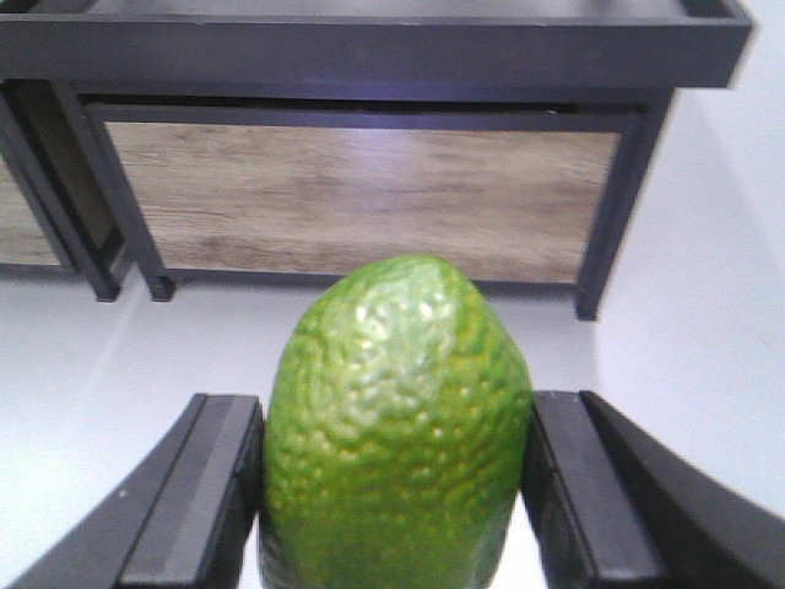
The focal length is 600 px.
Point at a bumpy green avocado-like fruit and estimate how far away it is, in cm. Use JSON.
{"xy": [399, 414], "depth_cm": 9.8}
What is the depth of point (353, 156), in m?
1.139
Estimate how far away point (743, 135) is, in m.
1.952
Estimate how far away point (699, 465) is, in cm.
117.5
